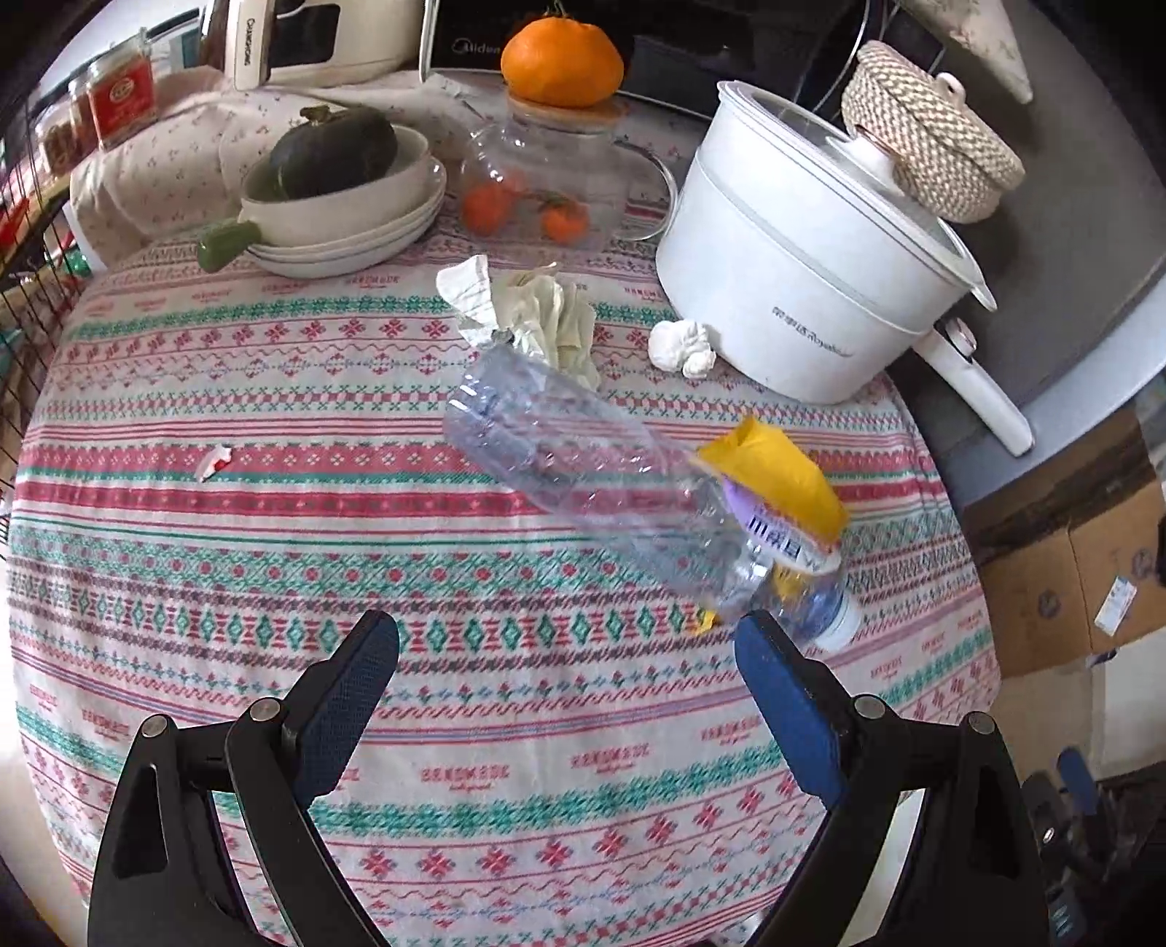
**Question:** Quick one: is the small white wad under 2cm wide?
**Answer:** Nope.

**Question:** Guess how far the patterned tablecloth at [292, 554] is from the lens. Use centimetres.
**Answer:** 19.9

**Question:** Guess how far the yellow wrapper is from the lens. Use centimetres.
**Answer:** 23.0

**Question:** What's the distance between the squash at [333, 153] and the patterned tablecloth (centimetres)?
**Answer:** 26.4

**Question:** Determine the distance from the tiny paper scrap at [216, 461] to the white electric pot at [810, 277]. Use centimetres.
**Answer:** 36.2

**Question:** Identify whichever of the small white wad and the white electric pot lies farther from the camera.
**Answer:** small white wad

